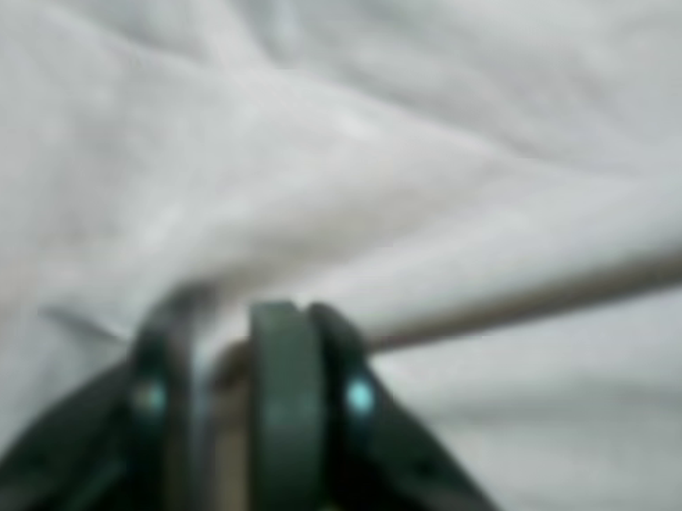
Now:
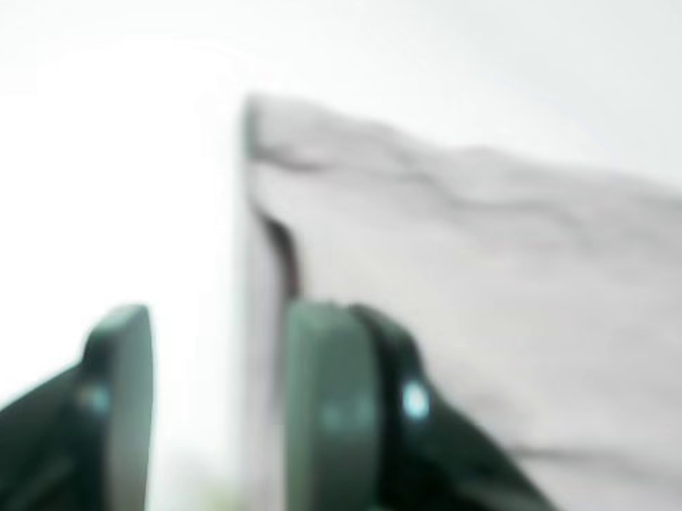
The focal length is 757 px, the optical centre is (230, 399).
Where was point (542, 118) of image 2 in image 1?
out of view
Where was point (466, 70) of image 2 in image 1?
out of view
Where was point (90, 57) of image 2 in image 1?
out of view
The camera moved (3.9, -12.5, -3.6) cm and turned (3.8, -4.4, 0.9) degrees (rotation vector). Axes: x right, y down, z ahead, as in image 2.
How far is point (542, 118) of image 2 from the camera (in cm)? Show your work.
Same point in image 1: out of view, so can't triangulate
Estimated depth: about 21.0 cm
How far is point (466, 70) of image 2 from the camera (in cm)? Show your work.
Same point in image 1: out of view, so can't triangulate
Estimated depth: about 20.6 cm
